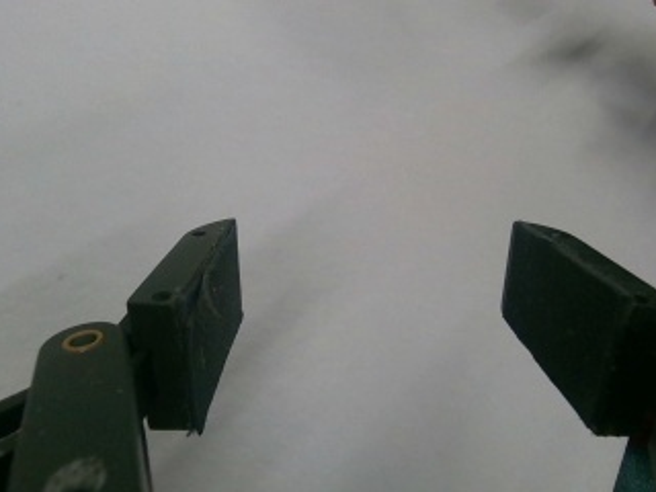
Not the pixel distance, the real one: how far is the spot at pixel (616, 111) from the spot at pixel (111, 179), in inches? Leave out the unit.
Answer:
12.9
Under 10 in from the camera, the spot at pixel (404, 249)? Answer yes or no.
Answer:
yes
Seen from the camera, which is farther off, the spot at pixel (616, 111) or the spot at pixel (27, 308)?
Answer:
spot at pixel (616, 111)
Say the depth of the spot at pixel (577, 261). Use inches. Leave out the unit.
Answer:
3.2
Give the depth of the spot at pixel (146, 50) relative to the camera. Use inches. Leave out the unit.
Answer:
7.2
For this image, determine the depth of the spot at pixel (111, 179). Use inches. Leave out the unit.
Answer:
5.9
